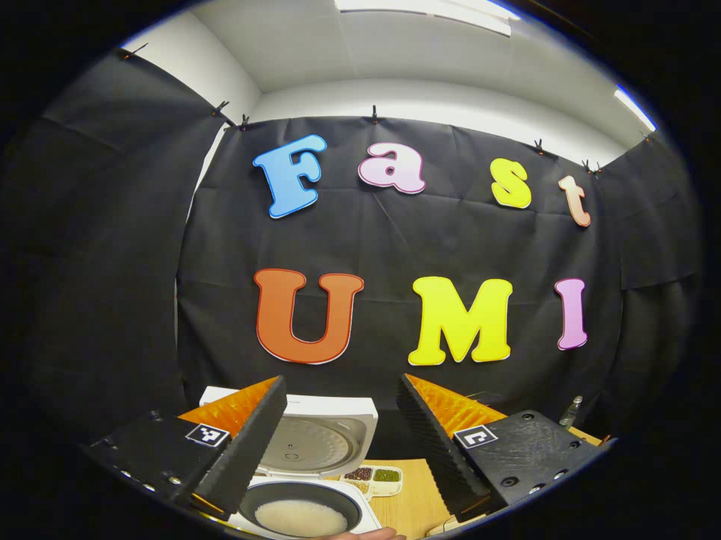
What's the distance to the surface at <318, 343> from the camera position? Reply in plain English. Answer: 0.622 m or so.
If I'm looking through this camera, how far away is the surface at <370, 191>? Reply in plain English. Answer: Somewhere near 0.725 m.
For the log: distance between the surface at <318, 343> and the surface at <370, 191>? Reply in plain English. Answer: Looks like 0.545 m.
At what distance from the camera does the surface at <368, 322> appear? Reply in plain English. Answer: I'd estimate 0.648 m.
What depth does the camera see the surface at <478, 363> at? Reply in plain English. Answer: Maybe 0.622 m.
